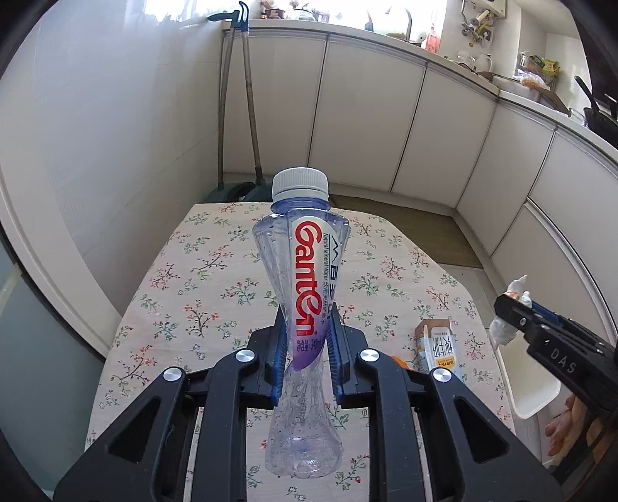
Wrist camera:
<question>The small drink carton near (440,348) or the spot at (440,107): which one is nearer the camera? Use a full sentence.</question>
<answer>Between the spot at (440,107) and the small drink carton near (440,348), the nearer to the camera turns out to be the small drink carton near (440,348).</answer>
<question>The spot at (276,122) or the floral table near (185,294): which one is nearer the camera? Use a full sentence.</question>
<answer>Between the floral table near (185,294) and the spot at (276,122), the nearer to the camera turns out to be the floral table near (185,294).</answer>
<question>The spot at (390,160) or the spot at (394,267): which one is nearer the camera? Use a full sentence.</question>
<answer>Between the spot at (394,267) and the spot at (390,160), the nearer to the camera turns out to be the spot at (394,267).</answer>
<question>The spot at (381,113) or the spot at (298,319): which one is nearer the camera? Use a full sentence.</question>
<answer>Between the spot at (298,319) and the spot at (381,113), the nearer to the camera turns out to be the spot at (298,319).</answer>
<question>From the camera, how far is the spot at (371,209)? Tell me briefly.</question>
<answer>The camera depth at the spot at (371,209) is 106.9 cm.</answer>
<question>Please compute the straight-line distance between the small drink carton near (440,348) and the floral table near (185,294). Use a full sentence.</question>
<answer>distance from the small drink carton near (440,348) to the floral table near (185,294) is roughly 38.6 cm</answer>
